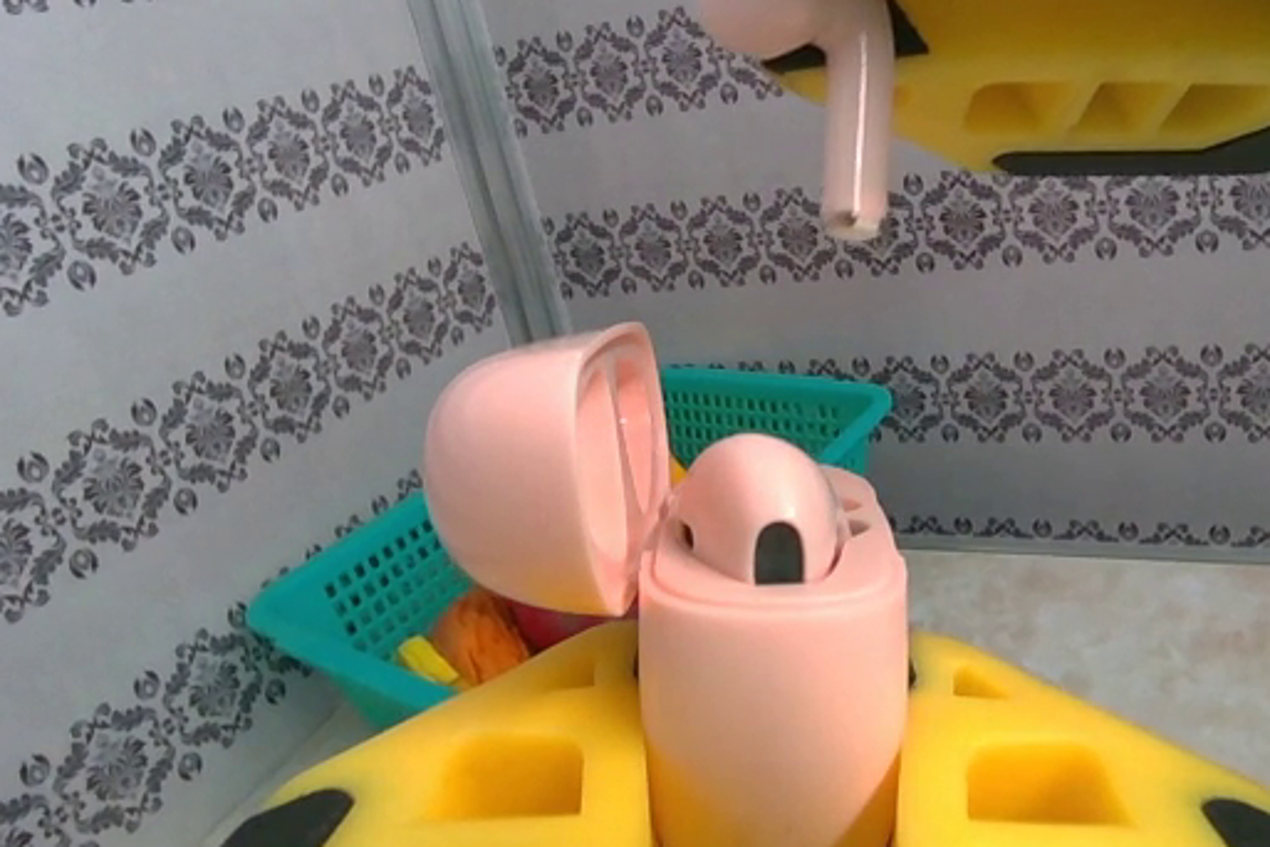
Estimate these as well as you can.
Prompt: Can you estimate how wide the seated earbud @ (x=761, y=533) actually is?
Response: 0.5 inches

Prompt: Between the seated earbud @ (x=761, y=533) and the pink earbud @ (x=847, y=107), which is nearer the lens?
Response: The seated earbud

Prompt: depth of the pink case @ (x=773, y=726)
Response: 2.5 inches

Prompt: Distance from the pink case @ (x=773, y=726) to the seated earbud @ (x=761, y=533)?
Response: 0.5 inches

